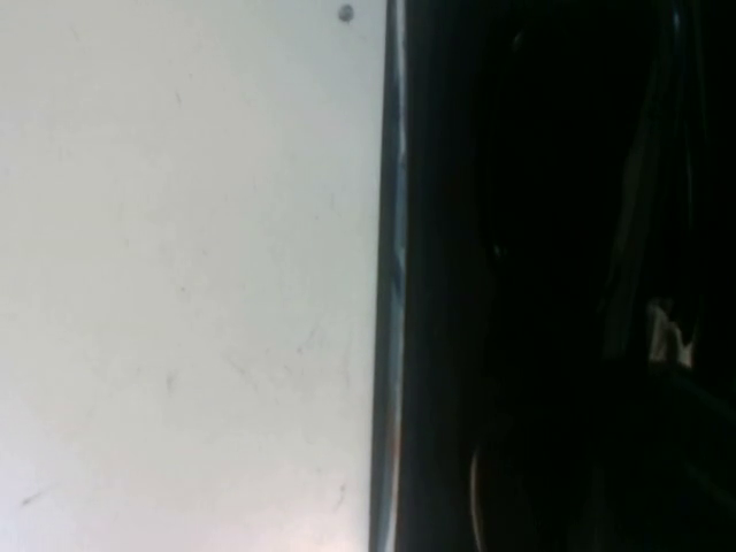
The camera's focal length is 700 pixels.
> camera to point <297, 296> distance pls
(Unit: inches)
6.7 inches
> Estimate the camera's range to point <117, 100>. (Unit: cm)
16.2 centimeters
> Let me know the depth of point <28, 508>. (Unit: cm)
18.0 centimeters
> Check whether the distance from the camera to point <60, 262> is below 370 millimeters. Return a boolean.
true
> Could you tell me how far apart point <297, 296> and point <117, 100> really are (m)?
0.061 meters
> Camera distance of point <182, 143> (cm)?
16.3 centimeters
